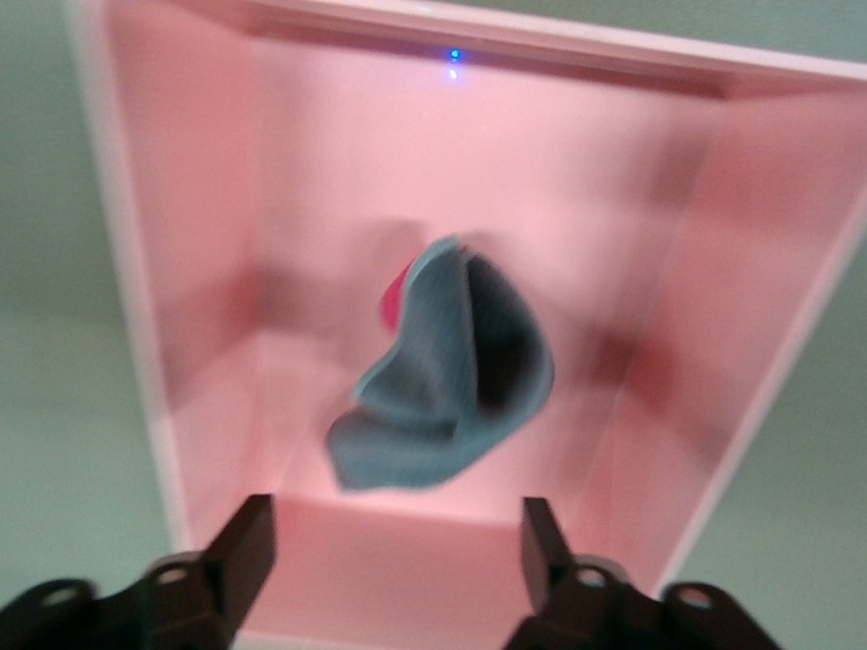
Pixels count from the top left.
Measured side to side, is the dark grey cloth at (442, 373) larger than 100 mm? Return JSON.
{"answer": false}
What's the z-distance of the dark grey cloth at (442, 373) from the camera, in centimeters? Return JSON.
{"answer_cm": 21.8}
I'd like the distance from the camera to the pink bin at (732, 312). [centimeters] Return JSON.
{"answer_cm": 21.9}
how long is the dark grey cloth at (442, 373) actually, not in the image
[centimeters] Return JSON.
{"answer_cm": 11.1}
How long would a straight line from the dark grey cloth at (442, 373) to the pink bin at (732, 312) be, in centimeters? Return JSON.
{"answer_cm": 12.4}
